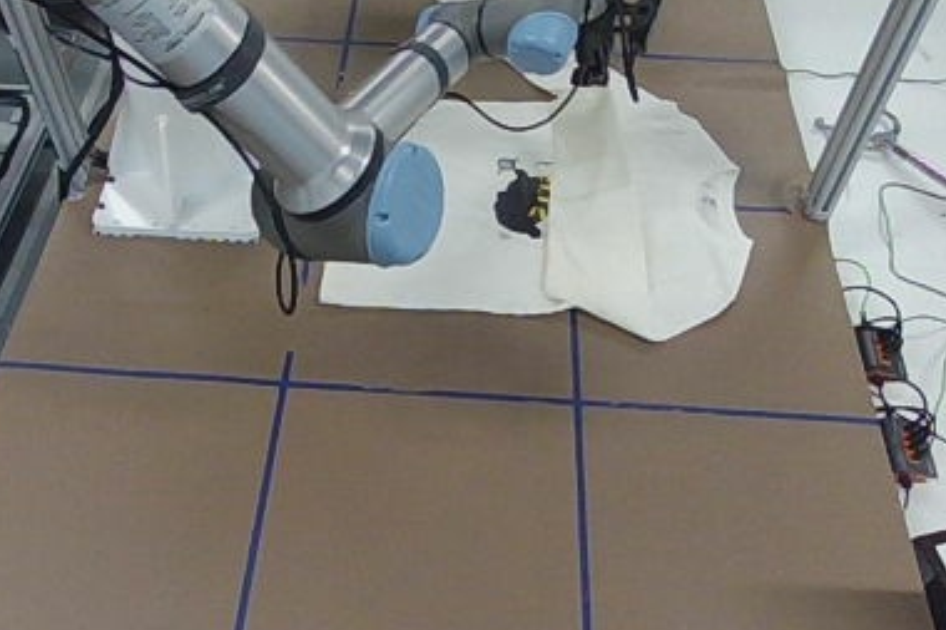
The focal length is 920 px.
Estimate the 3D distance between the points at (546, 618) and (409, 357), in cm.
42.0
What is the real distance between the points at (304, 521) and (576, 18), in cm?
68.2
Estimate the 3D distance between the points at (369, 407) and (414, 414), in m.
0.06
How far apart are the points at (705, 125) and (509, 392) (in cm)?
68.5
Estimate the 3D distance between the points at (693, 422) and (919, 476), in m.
0.35
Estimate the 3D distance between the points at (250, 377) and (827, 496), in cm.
77.0
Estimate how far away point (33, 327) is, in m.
1.31
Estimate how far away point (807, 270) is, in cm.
139.0
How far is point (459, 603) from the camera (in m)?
1.07
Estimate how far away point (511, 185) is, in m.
1.49
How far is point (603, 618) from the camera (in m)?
1.06
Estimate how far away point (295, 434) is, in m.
1.21
